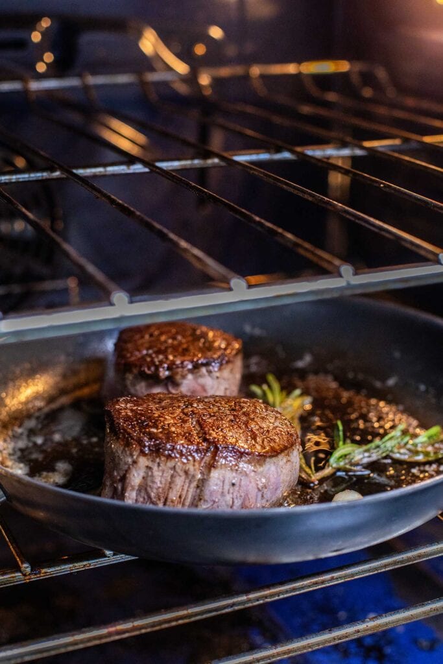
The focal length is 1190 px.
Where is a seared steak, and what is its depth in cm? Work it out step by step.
Pixel: (198, 451)
Edges: (106, 447), (298, 457)
Size in the image = √((298 - 106)² + (457 - 447)²) = 192 px
Physical size ≈ 8.7 cm
Distance = focal length · physical size / size in the image = 1190 · 8.7 / 192 = 53.9 cm
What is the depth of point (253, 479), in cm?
53.5
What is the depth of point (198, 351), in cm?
64.7
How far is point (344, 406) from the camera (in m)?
0.676
